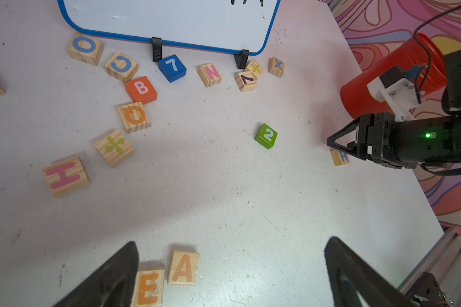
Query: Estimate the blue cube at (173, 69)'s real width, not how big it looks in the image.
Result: 3.2 cm.
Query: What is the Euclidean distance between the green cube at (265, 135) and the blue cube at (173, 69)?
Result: 17.2 cm.
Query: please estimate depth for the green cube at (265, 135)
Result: 29.6 cm.
